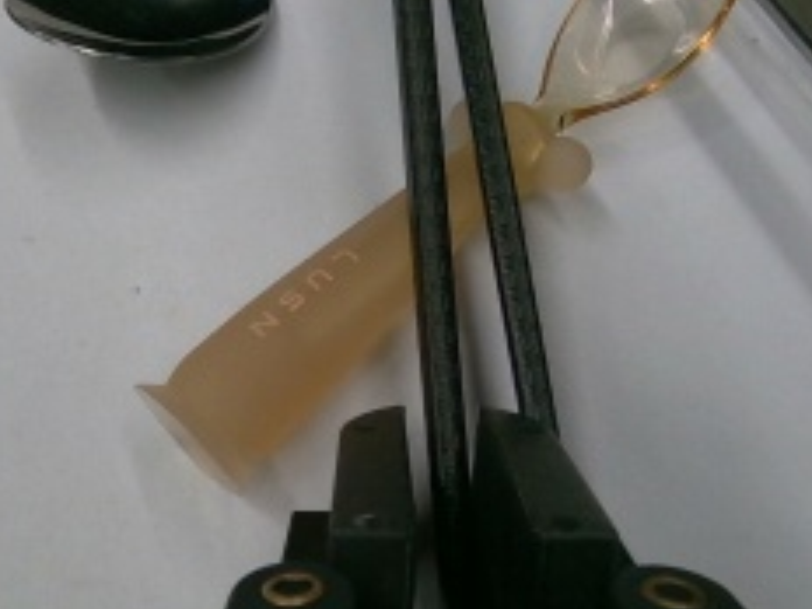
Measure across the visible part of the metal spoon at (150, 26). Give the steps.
Physical span: about 4.2 cm
Endpoints: (22, 26), (264, 26)
Apparent span = 264 - 22 = 242 px
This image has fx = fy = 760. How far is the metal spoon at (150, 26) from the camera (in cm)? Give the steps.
Distance from the camera = focal length * physical span / apparent span = 760 * 4.2 / 242 = 13.2 cm
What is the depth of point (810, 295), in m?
0.124
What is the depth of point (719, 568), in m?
0.108
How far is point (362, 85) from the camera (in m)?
0.141
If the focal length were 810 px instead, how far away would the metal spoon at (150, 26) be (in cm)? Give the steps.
Distance from the camera = focal length * physical span / apparent span = 810 * 4.2 / 242 = 14.1 cm
